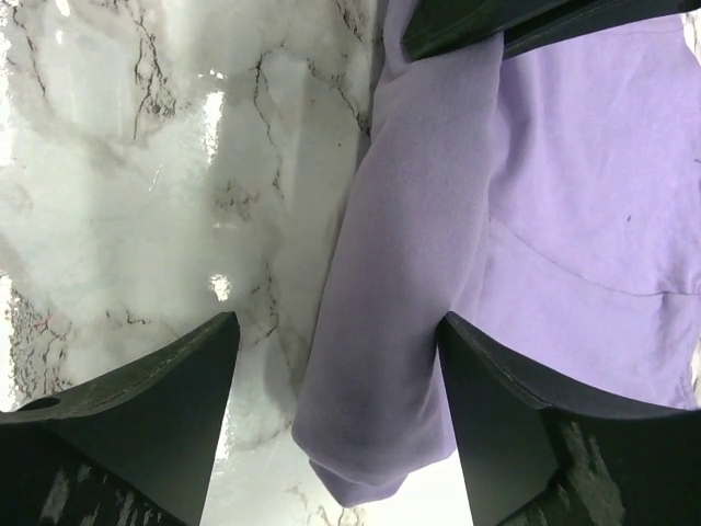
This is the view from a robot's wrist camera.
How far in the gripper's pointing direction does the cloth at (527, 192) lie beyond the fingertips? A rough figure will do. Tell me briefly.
To be level with the cloth at (527, 192), the gripper must still advance 8 centimetres.
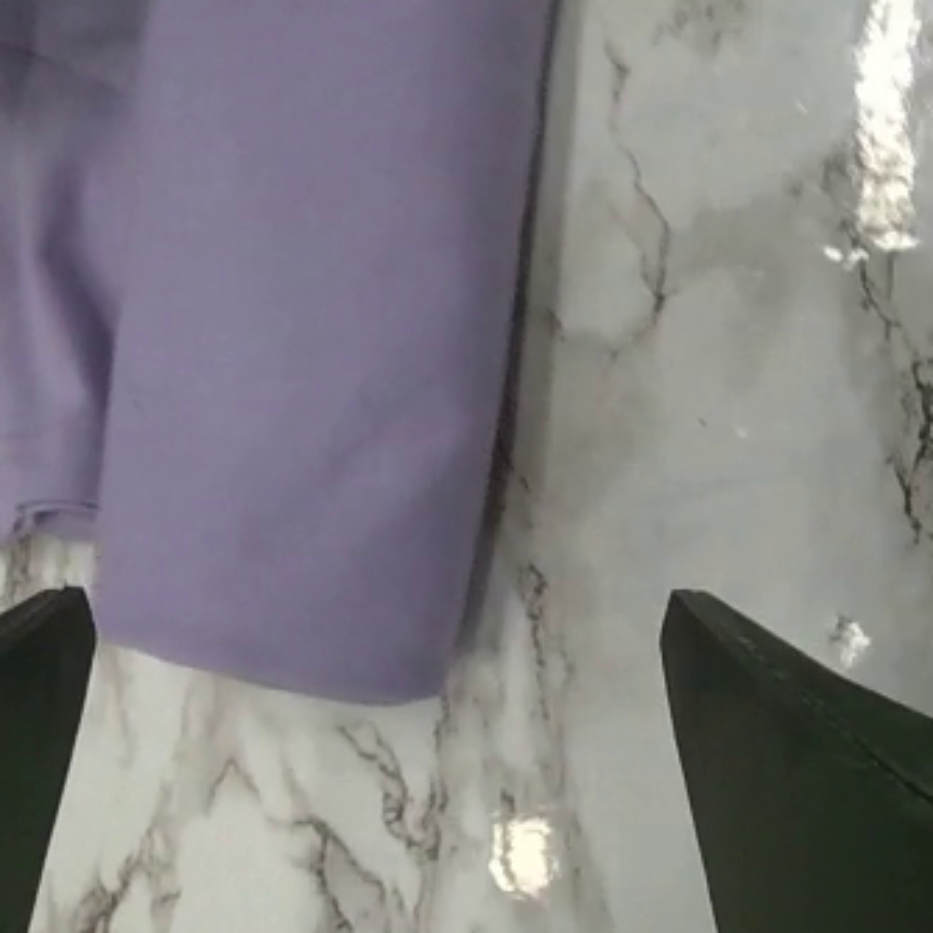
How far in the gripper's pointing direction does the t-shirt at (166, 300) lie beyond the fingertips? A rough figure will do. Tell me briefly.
To be level with the t-shirt at (166, 300), the gripper must still advance 9 centimetres.
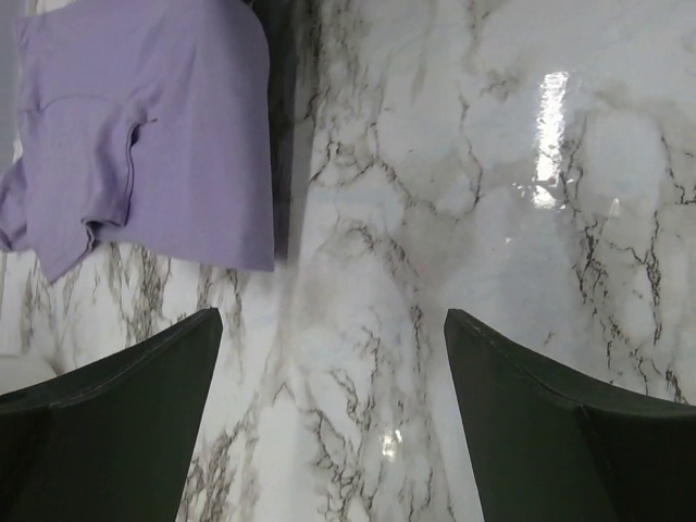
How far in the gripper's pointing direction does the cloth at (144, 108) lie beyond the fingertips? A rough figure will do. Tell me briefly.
To be level with the cloth at (144, 108), the gripper must still advance 24 centimetres.
